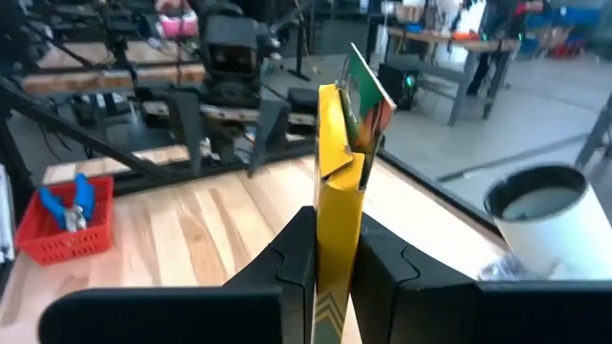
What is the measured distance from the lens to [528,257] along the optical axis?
14.76 inches

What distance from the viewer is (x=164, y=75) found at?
57.11 inches

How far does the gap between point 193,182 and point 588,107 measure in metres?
5.233

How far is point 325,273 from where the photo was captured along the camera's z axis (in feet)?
0.272

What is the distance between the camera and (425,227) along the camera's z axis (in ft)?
1.846

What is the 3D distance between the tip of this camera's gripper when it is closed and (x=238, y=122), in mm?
246

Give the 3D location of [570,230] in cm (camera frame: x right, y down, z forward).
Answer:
(28.3, 6.5, 32.8)

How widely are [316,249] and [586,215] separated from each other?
0.384 m

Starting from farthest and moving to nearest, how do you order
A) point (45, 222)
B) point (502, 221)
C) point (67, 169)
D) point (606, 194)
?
point (606, 194) > point (67, 169) > point (45, 222) > point (502, 221)

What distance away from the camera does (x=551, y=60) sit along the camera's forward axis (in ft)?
18.736

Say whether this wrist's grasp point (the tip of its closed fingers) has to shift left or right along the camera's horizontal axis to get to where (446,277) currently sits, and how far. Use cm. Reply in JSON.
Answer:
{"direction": "right", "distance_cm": 1.8}

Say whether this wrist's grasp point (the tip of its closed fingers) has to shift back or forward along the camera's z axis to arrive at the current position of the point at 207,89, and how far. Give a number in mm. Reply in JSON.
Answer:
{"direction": "forward", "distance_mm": 201}

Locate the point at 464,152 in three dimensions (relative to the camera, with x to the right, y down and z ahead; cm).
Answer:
(143.8, -15.8, 278.6)

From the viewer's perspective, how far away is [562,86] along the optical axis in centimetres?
487.4

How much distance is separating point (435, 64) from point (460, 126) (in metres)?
0.779

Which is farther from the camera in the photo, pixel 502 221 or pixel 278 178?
pixel 278 178

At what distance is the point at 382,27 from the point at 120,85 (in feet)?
12.287

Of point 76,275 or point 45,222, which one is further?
point 45,222

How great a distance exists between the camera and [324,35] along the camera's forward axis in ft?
16.671

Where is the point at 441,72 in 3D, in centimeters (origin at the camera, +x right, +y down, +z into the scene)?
(149.5, -106.8, 337.9)

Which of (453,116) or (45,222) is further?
(453,116)

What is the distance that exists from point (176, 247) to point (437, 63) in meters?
3.753

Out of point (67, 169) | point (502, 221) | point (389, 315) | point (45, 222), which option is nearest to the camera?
point (389, 315)

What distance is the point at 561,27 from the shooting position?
519.0 cm

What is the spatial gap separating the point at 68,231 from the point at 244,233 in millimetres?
268

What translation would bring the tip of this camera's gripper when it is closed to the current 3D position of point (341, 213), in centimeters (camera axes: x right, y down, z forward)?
(-0.1, -0.8, -3.3)

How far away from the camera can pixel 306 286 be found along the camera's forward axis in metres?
0.061
